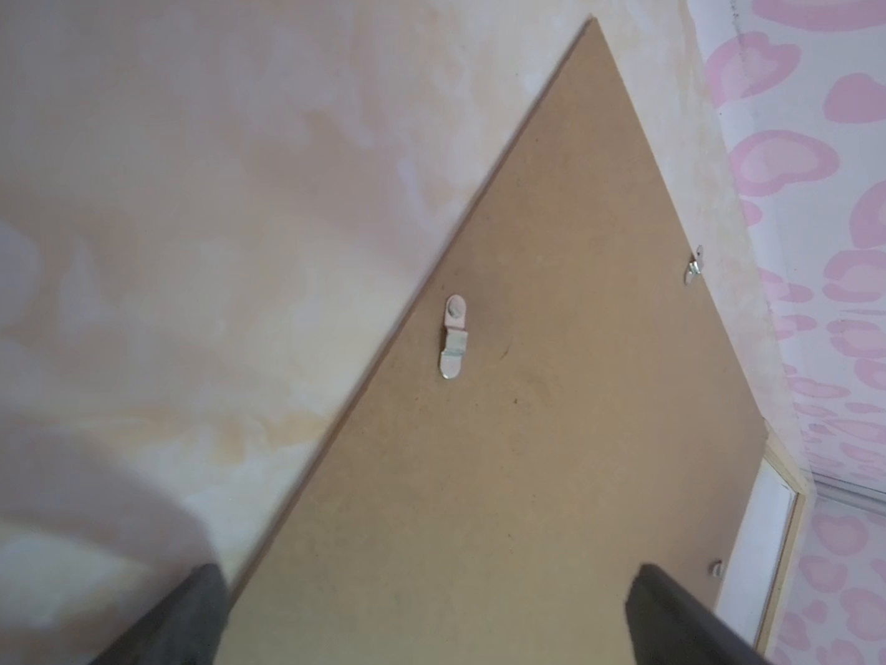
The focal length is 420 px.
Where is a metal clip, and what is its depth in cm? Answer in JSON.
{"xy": [453, 314], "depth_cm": 12.2}
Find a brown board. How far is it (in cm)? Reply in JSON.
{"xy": [495, 491], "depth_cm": 14.9}
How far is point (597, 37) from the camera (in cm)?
14.7
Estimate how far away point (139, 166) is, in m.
0.07
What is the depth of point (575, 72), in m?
0.14
